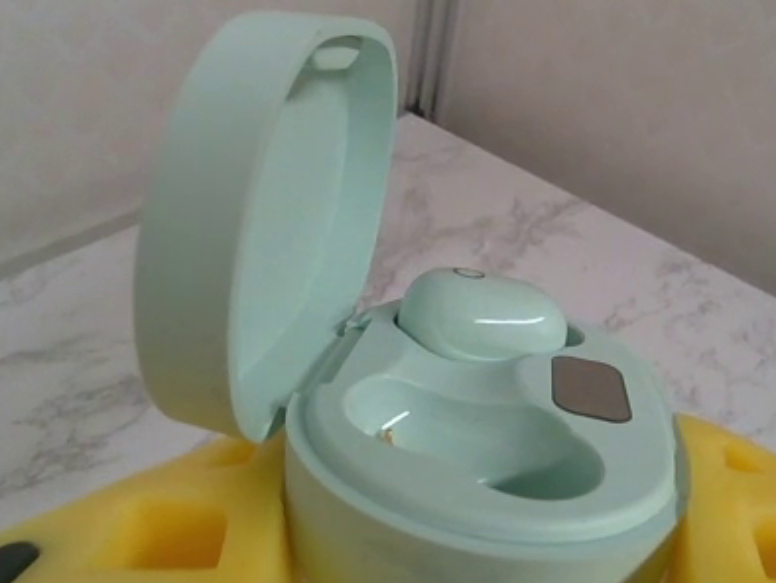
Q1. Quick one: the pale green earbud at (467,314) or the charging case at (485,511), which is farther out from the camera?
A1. The pale green earbud

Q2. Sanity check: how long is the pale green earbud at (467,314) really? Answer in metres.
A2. 0.021 metres

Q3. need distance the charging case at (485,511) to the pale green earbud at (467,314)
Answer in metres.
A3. 0.034 metres

